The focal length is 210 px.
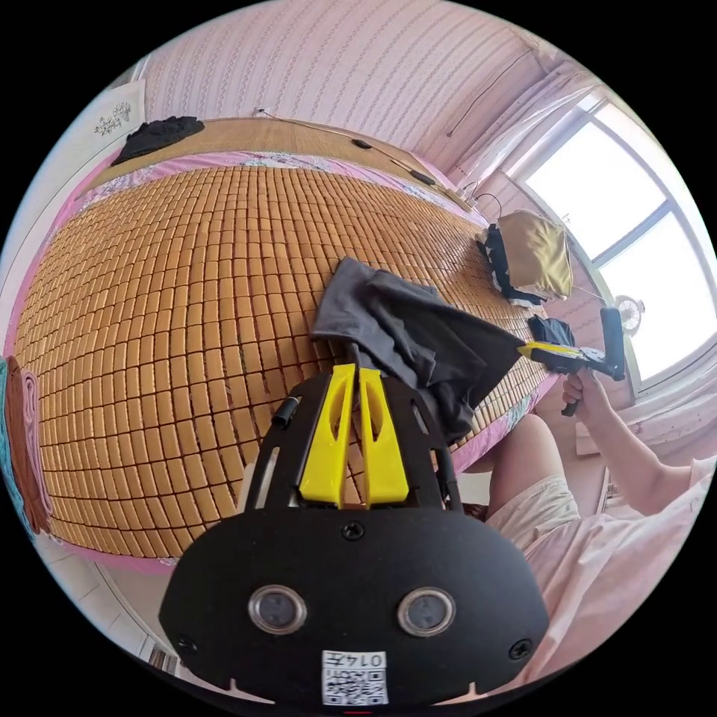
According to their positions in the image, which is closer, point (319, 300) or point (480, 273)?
point (319, 300)

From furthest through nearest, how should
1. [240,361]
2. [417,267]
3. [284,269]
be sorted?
[417,267], [284,269], [240,361]

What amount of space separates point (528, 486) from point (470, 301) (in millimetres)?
657

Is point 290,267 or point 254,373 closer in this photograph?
point 254,373

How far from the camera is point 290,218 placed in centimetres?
49.4

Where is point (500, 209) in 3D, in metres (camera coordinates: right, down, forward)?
(1.631, -1.825, 1.721)

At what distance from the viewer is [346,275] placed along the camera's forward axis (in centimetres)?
45.0

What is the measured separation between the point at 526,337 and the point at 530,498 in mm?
756

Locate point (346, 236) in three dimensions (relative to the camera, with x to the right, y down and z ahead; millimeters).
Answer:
(-47, -380, 552)

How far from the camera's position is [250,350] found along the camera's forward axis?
33.7cm

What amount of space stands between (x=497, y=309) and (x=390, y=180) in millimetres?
920

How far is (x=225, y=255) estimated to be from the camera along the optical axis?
375mm

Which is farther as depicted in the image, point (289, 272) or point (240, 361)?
point (289, 272)

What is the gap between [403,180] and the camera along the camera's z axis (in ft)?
3.264

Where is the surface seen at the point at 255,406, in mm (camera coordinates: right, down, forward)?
(-175, 68, 314)

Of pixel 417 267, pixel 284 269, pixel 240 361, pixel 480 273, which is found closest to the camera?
pixel 240 361

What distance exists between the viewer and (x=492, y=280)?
888mm

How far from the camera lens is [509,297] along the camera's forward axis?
0.849m

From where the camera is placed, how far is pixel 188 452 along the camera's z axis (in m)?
0.242

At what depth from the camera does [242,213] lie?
0.433m

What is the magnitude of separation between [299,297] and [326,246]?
0.196m

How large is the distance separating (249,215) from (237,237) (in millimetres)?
107

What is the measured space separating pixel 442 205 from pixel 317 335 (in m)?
1.350
